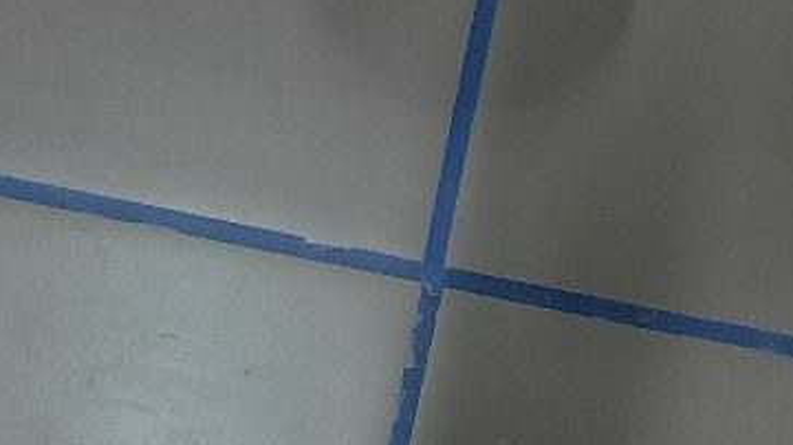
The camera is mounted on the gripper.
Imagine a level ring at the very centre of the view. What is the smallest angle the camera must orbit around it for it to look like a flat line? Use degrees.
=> 88
